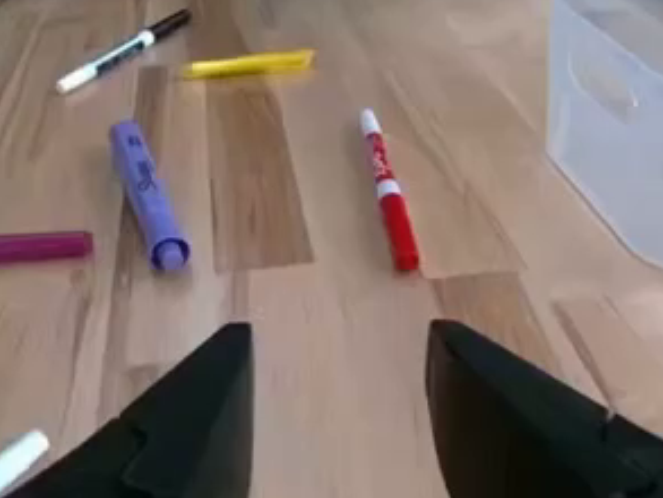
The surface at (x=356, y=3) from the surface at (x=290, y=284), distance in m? About 0.342 m
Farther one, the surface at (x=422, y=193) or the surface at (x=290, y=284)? The surface at (x=422, y=193)
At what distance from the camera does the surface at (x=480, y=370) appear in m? About 0.088 m
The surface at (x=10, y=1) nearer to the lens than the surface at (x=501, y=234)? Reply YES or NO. NO
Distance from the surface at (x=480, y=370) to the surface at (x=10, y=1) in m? About 0.636 m
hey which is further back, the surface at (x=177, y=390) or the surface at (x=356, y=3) The surface at (x=356, y=3)
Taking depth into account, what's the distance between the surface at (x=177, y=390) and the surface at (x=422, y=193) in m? About 0.290 m
